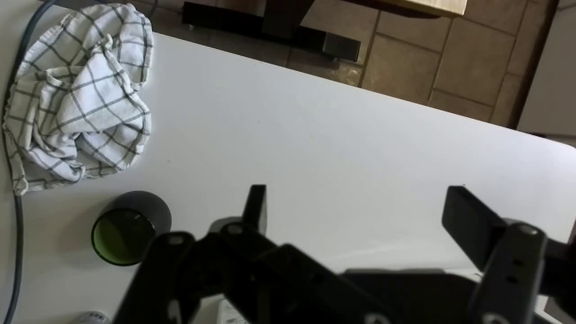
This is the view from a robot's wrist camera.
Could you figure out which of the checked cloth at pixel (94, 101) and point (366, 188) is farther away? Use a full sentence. Of the checked cloth at pixel (94, 101) and point (366, 188), the more distant from the viewpoint is point (366, 188).
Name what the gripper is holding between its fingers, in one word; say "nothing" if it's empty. Nothing
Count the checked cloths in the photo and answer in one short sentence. There is one checked cloth.
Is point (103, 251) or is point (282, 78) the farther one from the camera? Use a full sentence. As for point (103, 251) and point (282, 78), the farther away is point (282, 78).
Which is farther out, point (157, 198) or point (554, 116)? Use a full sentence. When point (157, 198) and point (554, 116) are compared by camera distance, the farther is point (554, 116).
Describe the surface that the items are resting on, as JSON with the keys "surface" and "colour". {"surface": "table", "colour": "white"}
